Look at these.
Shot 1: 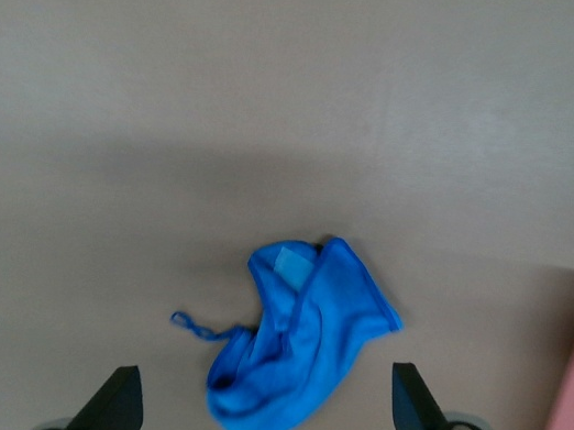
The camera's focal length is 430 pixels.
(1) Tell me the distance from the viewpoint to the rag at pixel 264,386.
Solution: Approx. 347 mm.
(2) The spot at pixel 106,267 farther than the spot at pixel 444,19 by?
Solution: Approx. 67 mm.
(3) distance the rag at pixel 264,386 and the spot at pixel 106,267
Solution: Approx. 172 mm.
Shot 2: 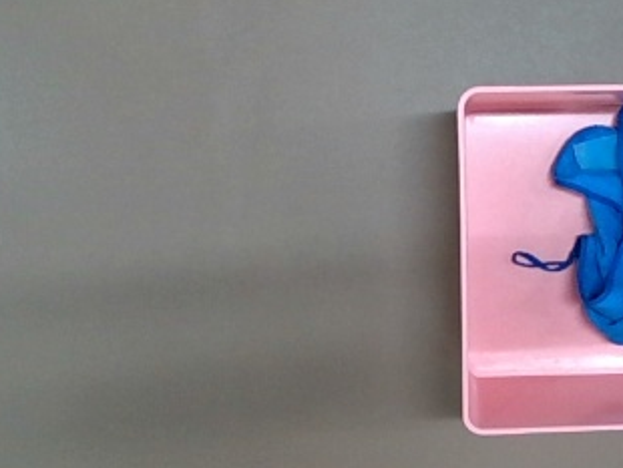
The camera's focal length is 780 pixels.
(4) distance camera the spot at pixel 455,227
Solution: Approx. 620 mm.
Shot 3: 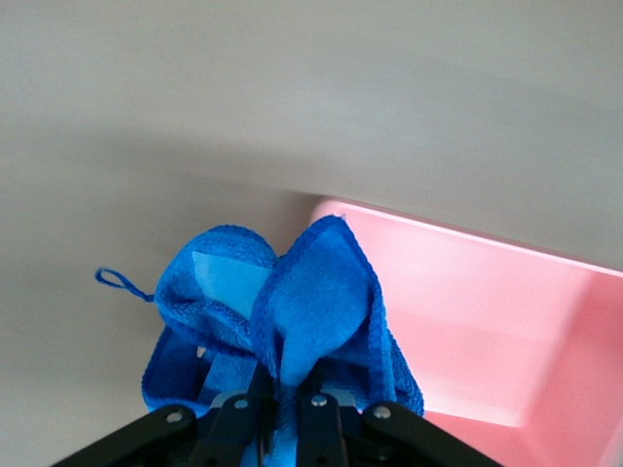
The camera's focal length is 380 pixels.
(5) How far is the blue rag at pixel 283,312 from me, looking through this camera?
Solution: Approx. 136 mm.
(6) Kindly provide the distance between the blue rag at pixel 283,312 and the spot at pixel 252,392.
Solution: Approx. 29 mm.
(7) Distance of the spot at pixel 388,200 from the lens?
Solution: Approx. 377 mm.
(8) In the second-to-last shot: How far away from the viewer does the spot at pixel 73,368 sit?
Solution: Approx. 677 mm.
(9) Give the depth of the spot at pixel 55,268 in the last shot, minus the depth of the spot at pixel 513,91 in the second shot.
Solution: -126 mm.
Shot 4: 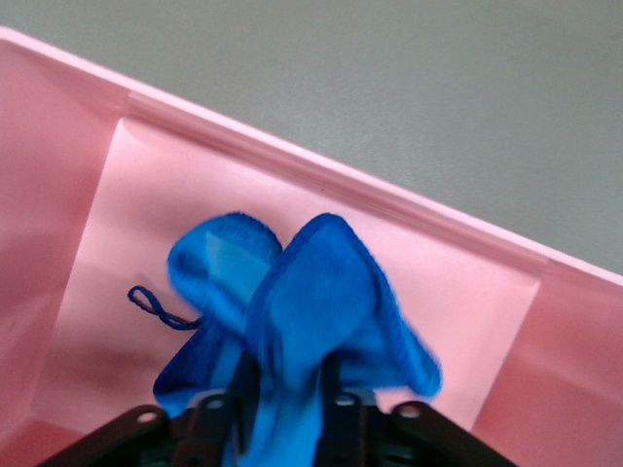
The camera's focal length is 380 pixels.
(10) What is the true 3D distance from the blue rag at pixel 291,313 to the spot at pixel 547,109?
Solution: Approx. 218 mm.
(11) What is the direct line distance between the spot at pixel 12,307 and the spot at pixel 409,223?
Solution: Approx. 236 mm.
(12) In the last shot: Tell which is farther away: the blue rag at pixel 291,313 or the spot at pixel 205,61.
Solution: The spot at pixel 205,61.
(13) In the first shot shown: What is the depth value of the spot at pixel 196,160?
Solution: Approx. 352 mm.
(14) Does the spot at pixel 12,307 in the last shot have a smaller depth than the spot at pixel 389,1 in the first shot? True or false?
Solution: True.
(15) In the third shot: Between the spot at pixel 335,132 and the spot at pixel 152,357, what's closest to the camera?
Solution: The spot at pixel 152,357.
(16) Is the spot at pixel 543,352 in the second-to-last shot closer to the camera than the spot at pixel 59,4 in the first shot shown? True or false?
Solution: False.
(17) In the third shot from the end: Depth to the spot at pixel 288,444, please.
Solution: Approx. 661 mm.
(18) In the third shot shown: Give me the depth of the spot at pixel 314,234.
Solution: Approx. 147 mm.
